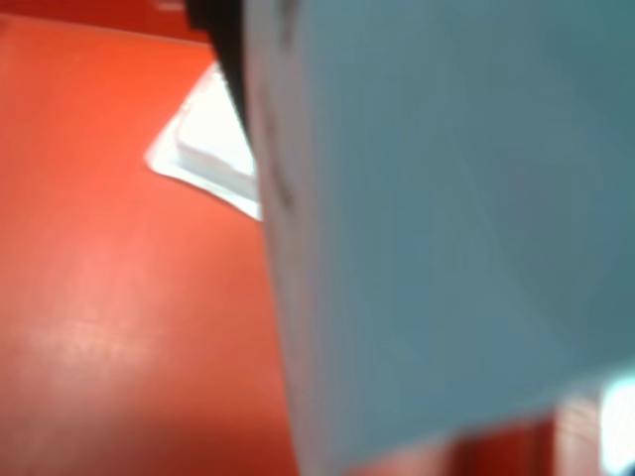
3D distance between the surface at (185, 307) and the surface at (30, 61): 165 millimeters
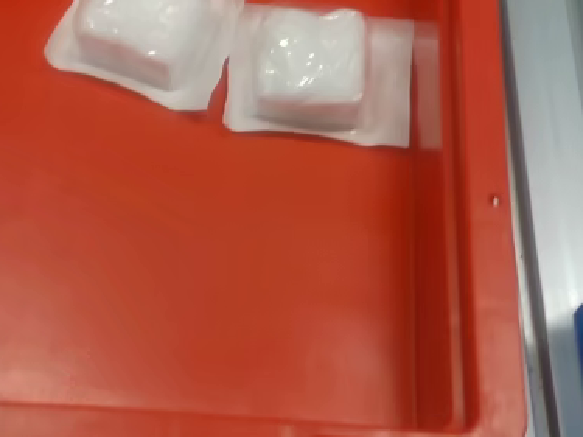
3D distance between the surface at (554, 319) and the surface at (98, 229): 195 millimeters
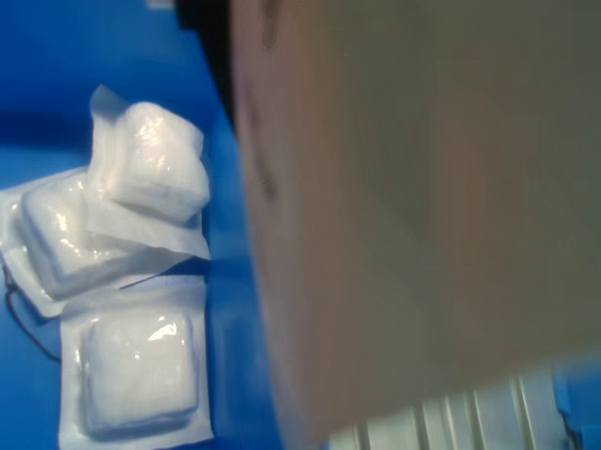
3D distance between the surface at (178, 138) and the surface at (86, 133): 66 millimeters
